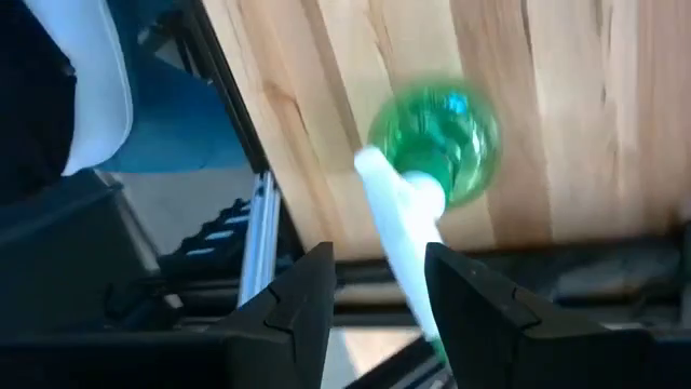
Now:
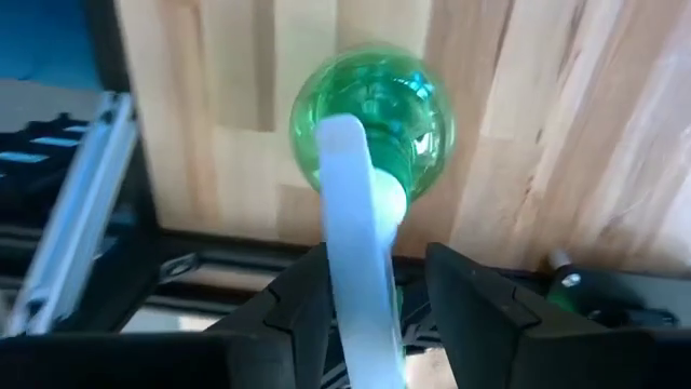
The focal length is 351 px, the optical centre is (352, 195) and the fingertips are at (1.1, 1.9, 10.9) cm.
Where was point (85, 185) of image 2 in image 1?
[257, 240]
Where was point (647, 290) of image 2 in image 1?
out of view
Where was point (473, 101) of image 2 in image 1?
[521, 87]
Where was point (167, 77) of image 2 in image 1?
[289, 153]
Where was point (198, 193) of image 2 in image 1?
[329, 230]
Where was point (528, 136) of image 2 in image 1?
[591, 100]
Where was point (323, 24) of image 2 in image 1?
[378, 82]
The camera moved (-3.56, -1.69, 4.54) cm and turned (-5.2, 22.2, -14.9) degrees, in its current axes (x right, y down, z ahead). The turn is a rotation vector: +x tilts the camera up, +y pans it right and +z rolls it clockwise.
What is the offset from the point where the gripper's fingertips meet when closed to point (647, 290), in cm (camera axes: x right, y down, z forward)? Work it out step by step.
Match in image 1: out of view, so can't triangulate
Depth by eye ≈ 24.0 cm
Right of the camera ≈ 20.4 cm
Down from the camera ≈ 6.6 cm
From the fingertips = (right, down, depth) - fingertips = (20.4, 6.6, 24.0) - (1.1, 1.9, 10.9) = (19.3, 4.7, 13.1) cm
Between the fingers? no
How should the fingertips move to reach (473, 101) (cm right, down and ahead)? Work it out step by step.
Match in image 1: (521, 87)
Lens distortion: small
Corrected for the turn = (521, 87) rotated by (5.2, -22.2, 14.9) degrees = (400, 92)
Parallax in x = 400 - 473 = -73 px
Pixels from centre = 400 - 352 = 48 px
Depth = (focal length × move right - pixels from centre × move ahead) / parallax = (351 × (-3.56) - 48 × 4.54) / (-73) = (-1249.56 - 217.92) / (-73) = -1467.48 / (-73) = 20.1 cm
Right of the camera = (x - centre x) × depth / focal length = (473 - 352) × 20.1 / 351 = 6.9 cm
Down from the camera = (y - centre y) × depth / focal length = (101 - 195) × 20.1 / 351 = -5.4 cm
From the fingertips = (right, down, depth) - fingertips = (6.9, -5.4, 20.1) - (1.1, 1.9, 10.9) = (5.8, -7.3, 9.2) cm
Between the fingers? no
